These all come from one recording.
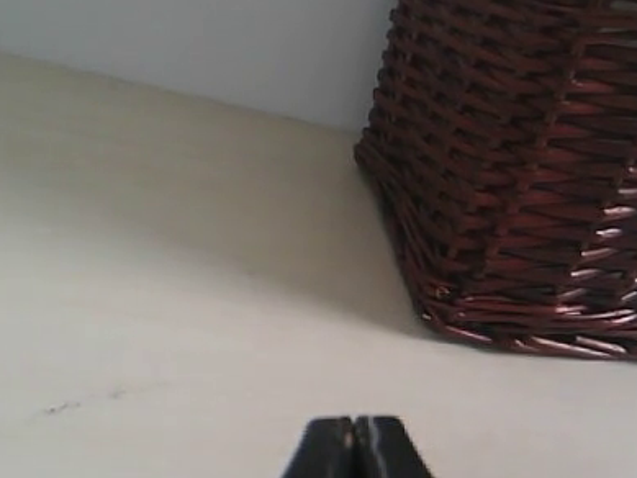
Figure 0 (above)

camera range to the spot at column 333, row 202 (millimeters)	577
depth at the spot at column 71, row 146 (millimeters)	545
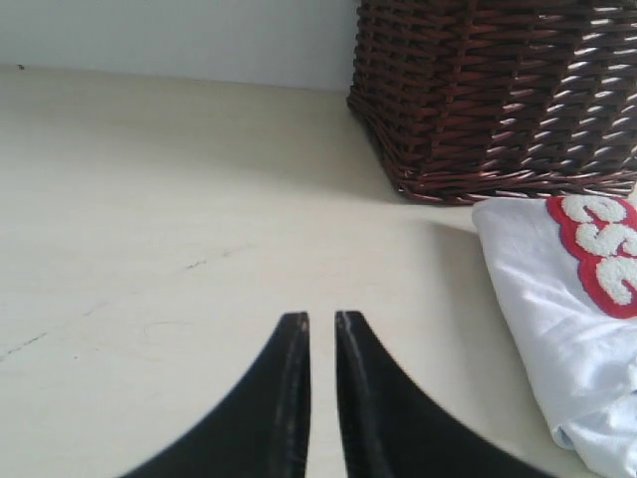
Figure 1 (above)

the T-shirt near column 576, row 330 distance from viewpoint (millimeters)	321
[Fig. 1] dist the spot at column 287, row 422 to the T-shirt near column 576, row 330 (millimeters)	299
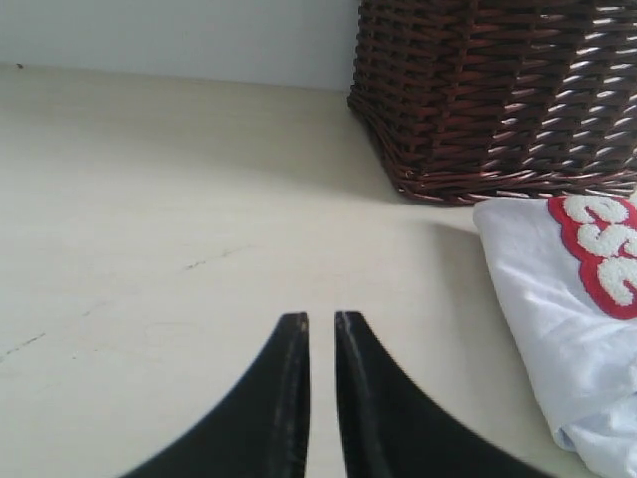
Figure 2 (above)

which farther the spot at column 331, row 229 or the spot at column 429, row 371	spot at column 331, row 229
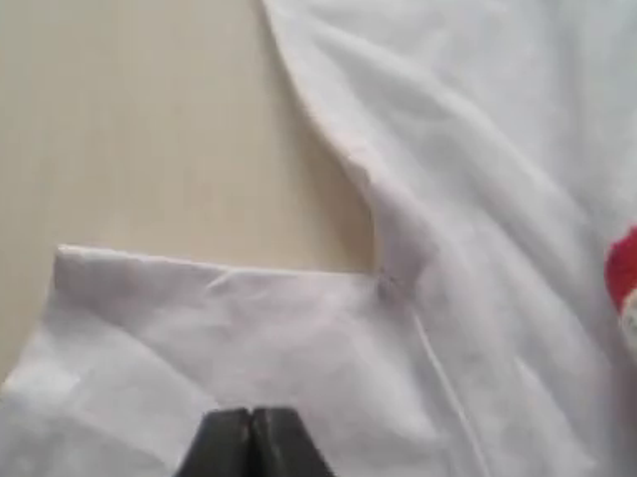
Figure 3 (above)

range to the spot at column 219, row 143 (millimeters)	230
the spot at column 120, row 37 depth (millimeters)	249
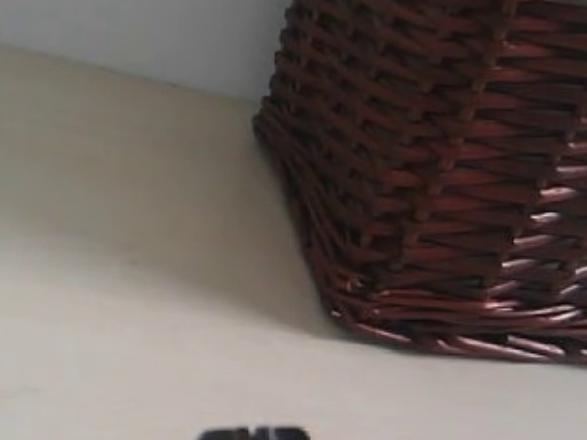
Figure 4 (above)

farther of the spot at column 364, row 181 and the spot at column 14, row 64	spot at column 14, row 64
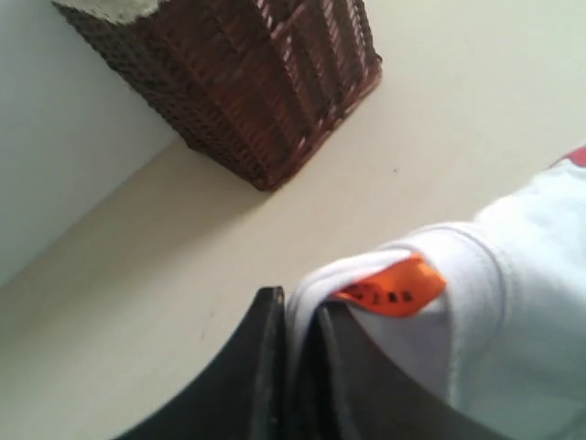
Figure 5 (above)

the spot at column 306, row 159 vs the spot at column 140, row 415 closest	spot at column 140, row 415
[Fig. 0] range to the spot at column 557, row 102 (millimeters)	377
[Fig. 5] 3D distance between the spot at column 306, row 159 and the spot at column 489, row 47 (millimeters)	308
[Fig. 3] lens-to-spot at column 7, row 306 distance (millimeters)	222
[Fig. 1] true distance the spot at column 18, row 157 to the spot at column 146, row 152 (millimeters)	112
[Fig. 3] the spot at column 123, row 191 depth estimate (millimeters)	229
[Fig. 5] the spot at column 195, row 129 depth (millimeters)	619
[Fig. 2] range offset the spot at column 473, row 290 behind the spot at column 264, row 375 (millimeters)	305
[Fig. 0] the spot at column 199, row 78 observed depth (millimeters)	657
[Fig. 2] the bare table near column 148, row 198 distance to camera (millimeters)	432
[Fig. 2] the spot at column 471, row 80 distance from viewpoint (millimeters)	396
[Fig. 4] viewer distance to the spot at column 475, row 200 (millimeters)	426
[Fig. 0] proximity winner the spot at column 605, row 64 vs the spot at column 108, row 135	spot at column 605, row 64
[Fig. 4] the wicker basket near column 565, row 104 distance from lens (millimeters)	404
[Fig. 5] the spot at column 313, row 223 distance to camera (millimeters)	589
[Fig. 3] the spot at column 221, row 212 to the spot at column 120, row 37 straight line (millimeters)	71
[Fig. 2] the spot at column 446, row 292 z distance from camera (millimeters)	387
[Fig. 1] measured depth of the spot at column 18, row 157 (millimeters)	460
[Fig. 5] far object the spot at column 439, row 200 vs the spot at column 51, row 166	spot at column 51, row 166
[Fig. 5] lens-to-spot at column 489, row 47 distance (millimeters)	654
